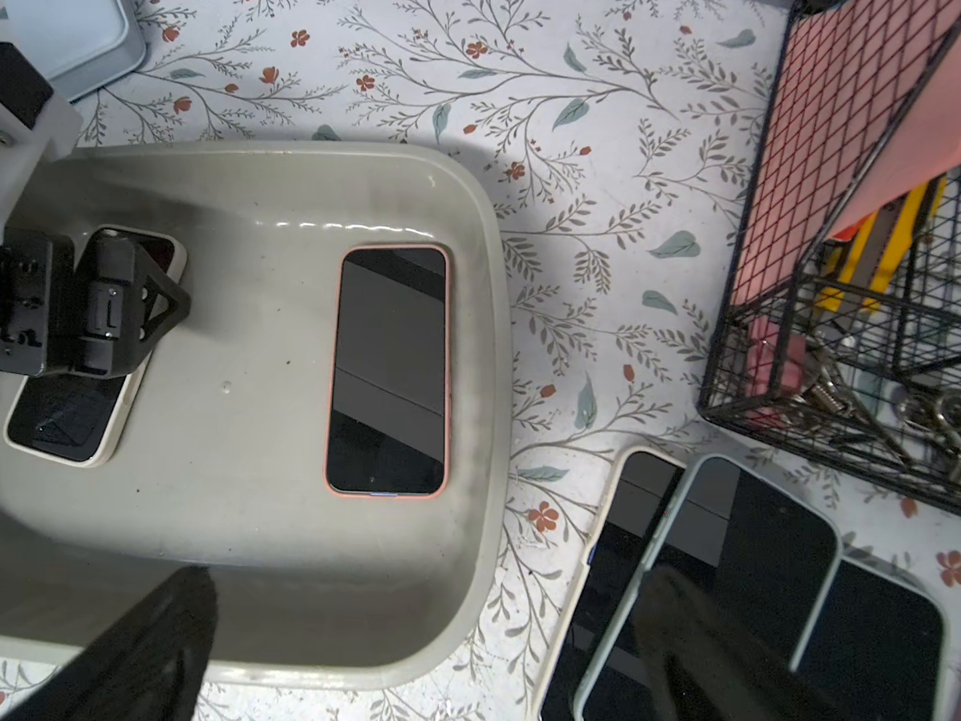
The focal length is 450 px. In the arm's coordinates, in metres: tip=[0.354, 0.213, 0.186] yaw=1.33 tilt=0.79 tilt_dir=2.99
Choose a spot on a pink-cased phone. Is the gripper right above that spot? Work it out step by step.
Pink-cased phone: pixel (387, 368)
Spot straight below the gripper: (457, 533)
Error right in the picture ≈ -0.044 m
Error up in the picture ≈ 0.090 m
Picture right, in the arm's axes = (cos(yaw), sin(yaw)) = (cos(1.33), sin(1.33)) = (0.238, 0.971)
Picture up, in the arm's axes = (-sin(yaw), cos(yaw)) = (-0.971, 0.238)
Move = error right · picture right + error up · picture up = -0.044 · (0.238, 0.971) + 0.090 · (-0.971, 0.238) = (-0.098, -0.021) m
Goal = tip + move = (0.354, 0.213) + (-0.098, -0.021) = (0.256, 0.192) m
Distance to move = √((-0.098)² + (-0.021)²) = 0.100 m
Lined up (within 0.02 m)? 0.100 ≥ 0.02, so no
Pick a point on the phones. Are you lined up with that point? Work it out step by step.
Phones: pixel (743, 566)
Spot straight below the gripper: (457, 533)
Error right in the picture ≈ 0.147 m
Error up in the picture ≈ -0.011 m
Picture right, in the arm's axes = (cos(yaw), sin(yaw)) = (cos(1.33), sin(1.33)) = (0.238, 0.971)
Picture up, in the arm's axes = (-sin(yaw), cos(yaw)) = (-0.971, 0.238)
Move = error right · picture right + error up · picture up = 0.147 · (0.238, 0.971) + (-0.011) · (-0.971, 0.238) = (0.046, 0.140) m
Goal = tip + move = (0.354, 0.213) + (0.046, 0.140) = (0.400, 0.353) m
Distance to move = √(0.046² + 0.140²) = 0.147 m
Lined up (within 0.02 m)? 0.147 ≥ 0.02, so no
